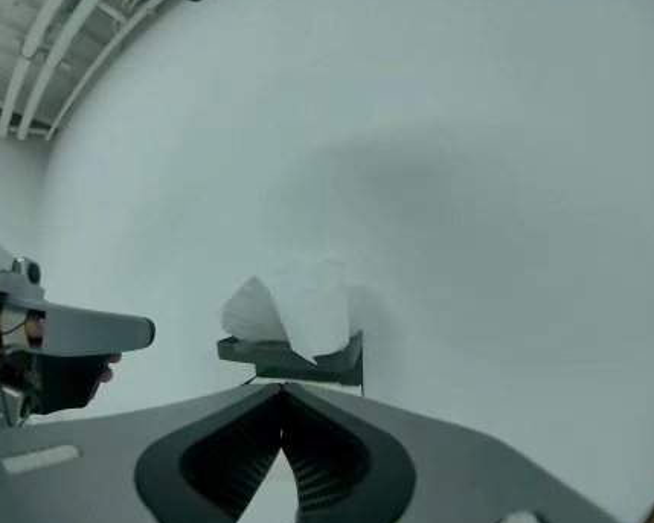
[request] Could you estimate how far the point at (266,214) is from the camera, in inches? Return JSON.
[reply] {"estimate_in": 13.9}
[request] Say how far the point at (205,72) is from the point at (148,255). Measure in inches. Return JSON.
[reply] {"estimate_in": 19.3}
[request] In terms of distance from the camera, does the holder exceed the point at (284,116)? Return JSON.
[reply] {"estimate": false}
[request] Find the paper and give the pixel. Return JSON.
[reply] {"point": [294, 305]}
